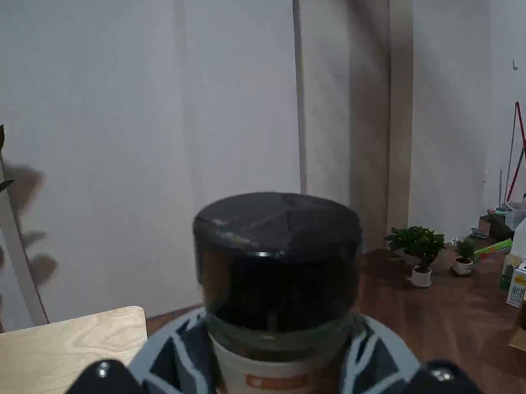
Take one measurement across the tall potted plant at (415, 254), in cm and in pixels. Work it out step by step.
Real size ≈ 28.9 cm
Edges: (388, 244), (433, 261)
Size in the image = √((433 − 388)² + (261 − 244)²) = 48 px
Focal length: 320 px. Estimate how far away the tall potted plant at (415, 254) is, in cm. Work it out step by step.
Depth = focal length × real size ÷ size in the image = 320 × 28.9 ÷ 48 = 192.7 cm
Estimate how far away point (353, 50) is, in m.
1.787
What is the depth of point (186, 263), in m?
1.636
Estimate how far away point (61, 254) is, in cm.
135.7
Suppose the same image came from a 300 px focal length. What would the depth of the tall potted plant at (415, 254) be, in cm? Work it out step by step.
Depth = focal length × real size ÷ size in the image = 300 × 28.9 ÷ 48 = 180.6 cm
